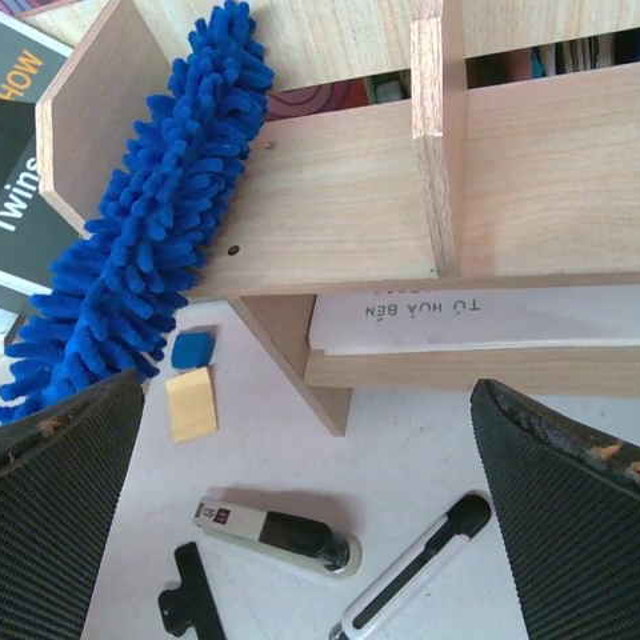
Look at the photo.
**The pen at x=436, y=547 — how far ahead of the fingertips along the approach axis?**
0.051 metres

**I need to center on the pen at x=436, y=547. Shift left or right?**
Right

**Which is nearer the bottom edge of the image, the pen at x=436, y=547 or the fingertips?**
The pen at x=436, y=547

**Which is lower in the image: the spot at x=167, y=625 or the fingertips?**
The spot at x=167, y=625

